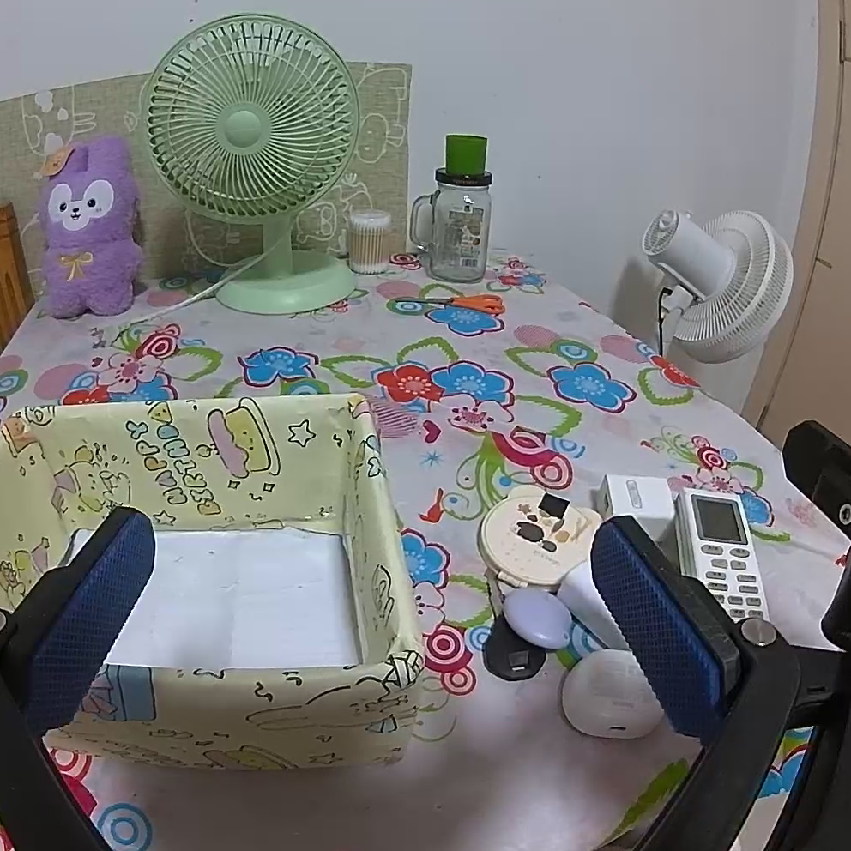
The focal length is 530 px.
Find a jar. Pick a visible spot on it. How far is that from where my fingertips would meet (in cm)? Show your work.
Where the fingertips would meet: at (367, 498), depth ~ 13.1 cm
Jar: at (461, 221), depth ~ 63.2 cm
Ahead = object depth - fingertip depth = 63.2 - 13.1 = 50.1 cm
Right of the fingertips ~ 11.4 cm
Down from the fingertips ~ -20.7 cm
Straight-line distance = sqrt(ahead**2 + right**2 + down**2) = sqrt(50.1**2 + 11.4**2 + (-20.7)**2) = 55.4 cm
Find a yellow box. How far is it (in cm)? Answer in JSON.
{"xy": [210, 457], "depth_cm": 26.6}
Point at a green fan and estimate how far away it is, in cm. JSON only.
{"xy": [253, 165], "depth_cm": 46.6}
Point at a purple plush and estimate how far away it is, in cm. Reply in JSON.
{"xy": [87, 230], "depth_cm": 54.2}
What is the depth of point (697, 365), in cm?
110.5
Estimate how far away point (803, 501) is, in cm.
29.9
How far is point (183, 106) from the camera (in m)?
0.44
